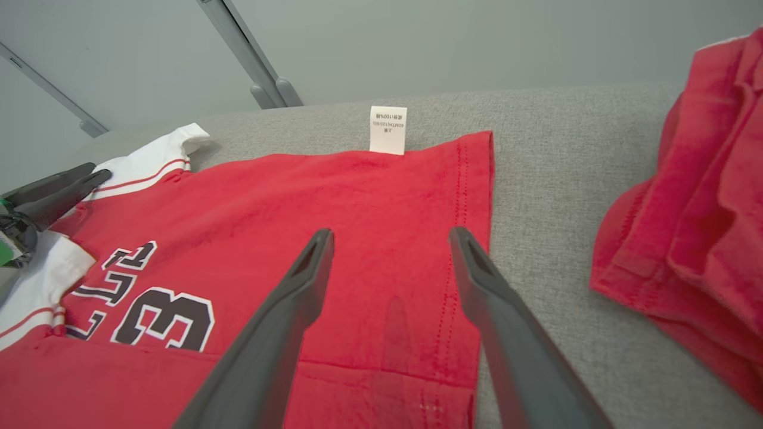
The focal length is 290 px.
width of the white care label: 2.3 centimeters
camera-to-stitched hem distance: 15.7 centimeters
